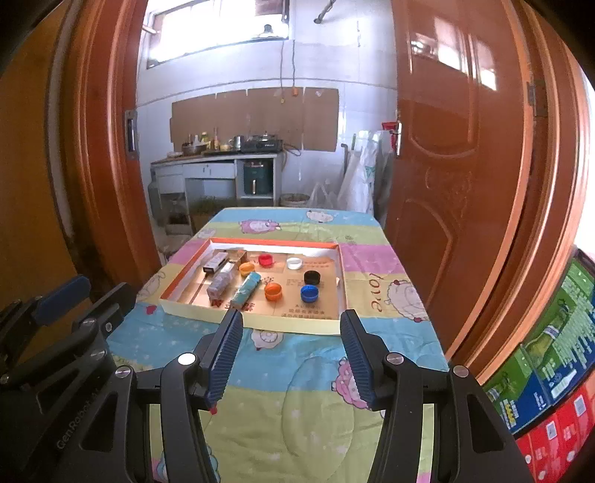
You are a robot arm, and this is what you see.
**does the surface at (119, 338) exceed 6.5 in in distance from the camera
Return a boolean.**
true

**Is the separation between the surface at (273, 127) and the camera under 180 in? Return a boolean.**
true

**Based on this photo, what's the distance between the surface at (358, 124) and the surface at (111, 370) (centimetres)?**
241 cm

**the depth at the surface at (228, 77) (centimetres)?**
176 cm

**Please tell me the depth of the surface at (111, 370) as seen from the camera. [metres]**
0.06 m

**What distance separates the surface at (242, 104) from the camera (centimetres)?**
191 cm

